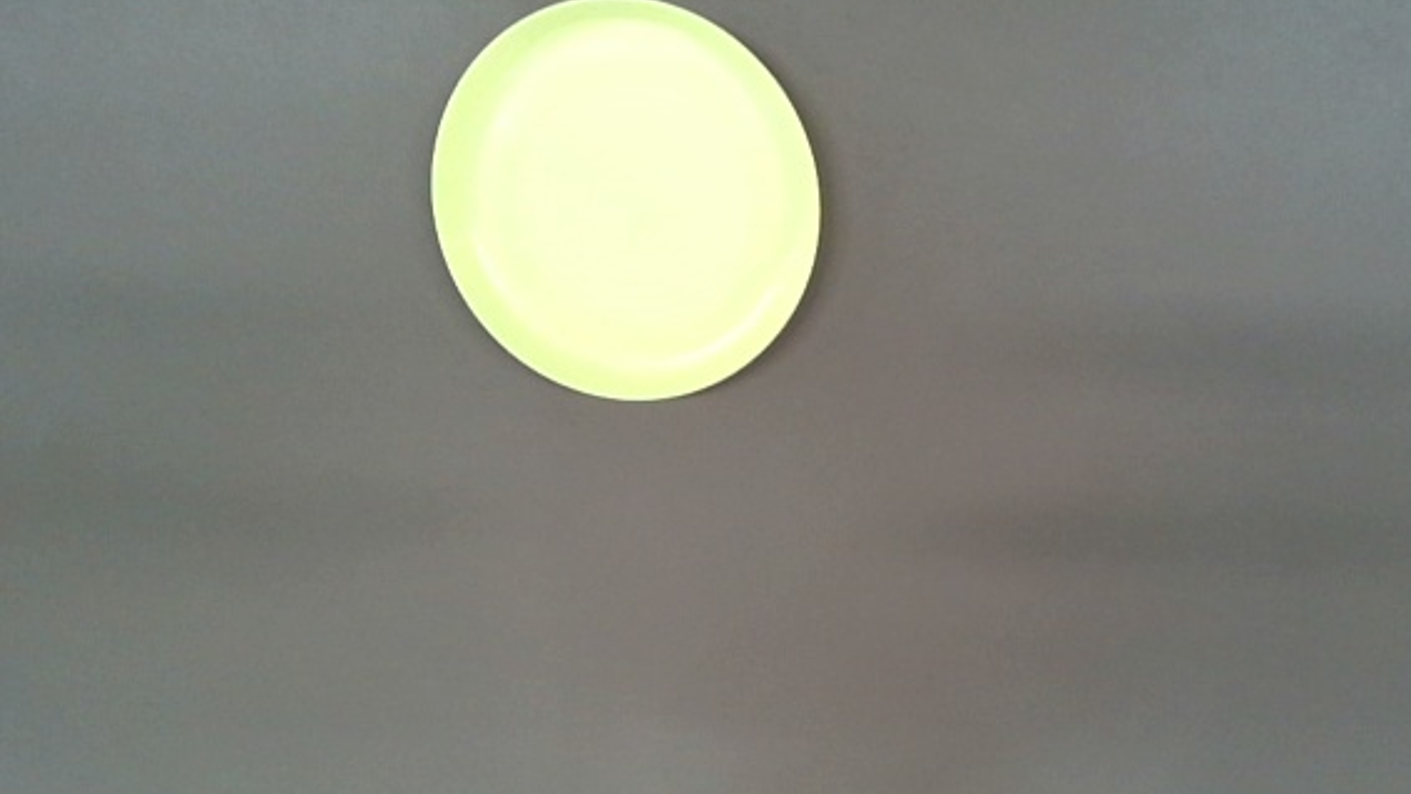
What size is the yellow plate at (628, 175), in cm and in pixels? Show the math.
Real size ≈ 18.6 cm
Edge pixels: (481, 53), (770, 342)
Apparent size = √((770 - 481)² + (342 - 53)²) = 409 px
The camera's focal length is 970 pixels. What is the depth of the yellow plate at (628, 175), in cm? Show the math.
Distance from the camera = focal length · real size / apparent size = 970 · 18.6 / 409 = 44.1 cm
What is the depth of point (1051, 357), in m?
0.502
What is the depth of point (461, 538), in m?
0.545
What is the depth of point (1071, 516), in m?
0.537
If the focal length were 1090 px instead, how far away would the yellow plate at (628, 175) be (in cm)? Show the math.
Distance from the camera = focal length · real size / apparent size = 1090 · 18.6 / 409 = 49.6 cm
